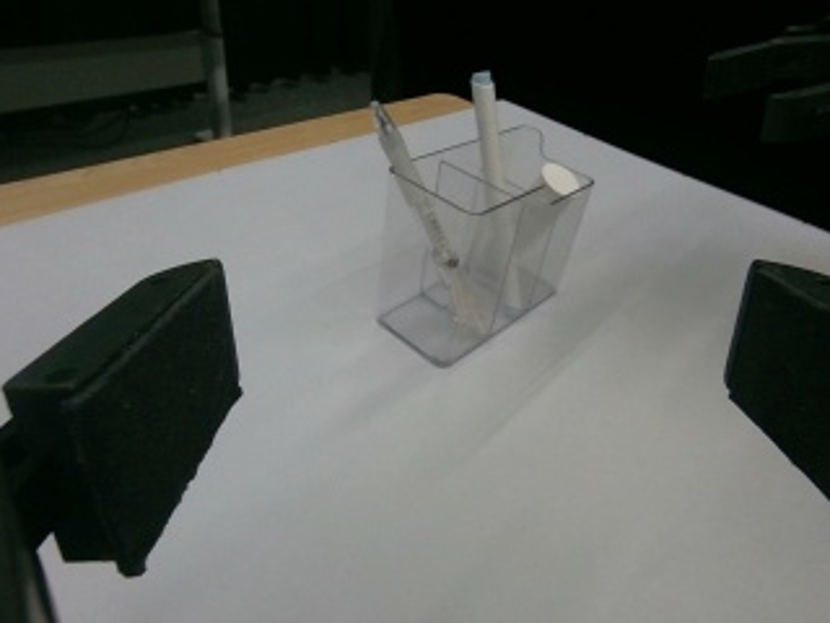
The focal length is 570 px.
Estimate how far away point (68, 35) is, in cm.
176.0
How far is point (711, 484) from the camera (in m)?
0.288
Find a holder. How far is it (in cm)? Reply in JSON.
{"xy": [475, 237], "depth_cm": 27.6}
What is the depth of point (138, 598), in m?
0.208
